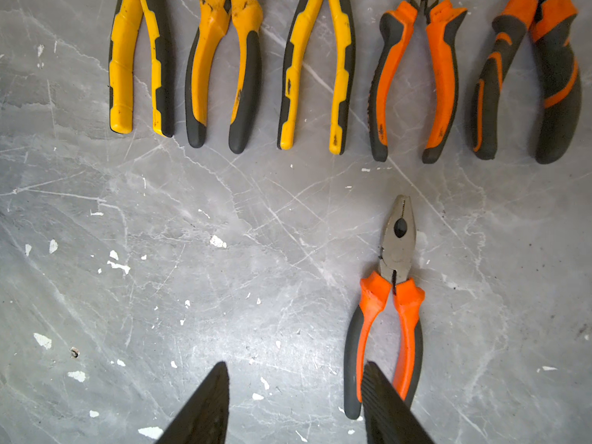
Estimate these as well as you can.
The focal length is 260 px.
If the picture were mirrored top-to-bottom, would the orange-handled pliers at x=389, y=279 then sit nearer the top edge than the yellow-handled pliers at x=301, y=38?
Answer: yes
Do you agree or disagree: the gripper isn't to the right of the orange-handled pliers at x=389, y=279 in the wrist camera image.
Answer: agree
